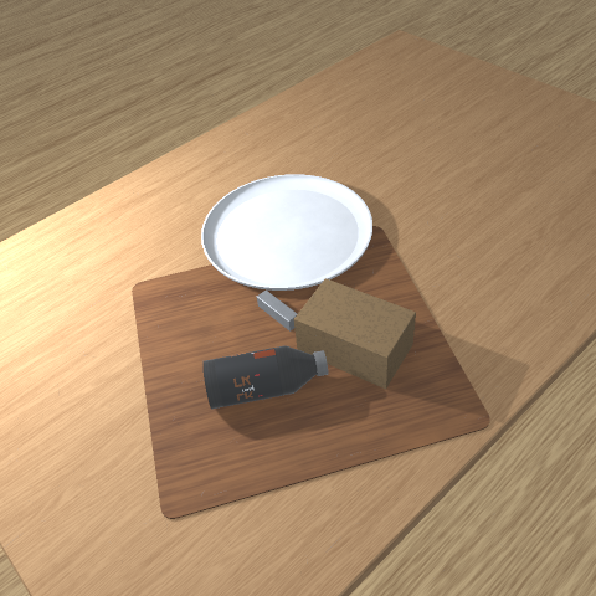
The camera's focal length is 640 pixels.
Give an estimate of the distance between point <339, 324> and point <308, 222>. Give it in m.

0.27 metres

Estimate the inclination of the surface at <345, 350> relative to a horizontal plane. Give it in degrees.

90 deg

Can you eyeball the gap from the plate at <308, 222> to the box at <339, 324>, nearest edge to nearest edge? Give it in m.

0.04 metres

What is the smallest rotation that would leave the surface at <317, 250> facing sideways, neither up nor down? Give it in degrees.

90 deg

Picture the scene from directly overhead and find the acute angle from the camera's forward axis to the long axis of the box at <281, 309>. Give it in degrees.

39 deg

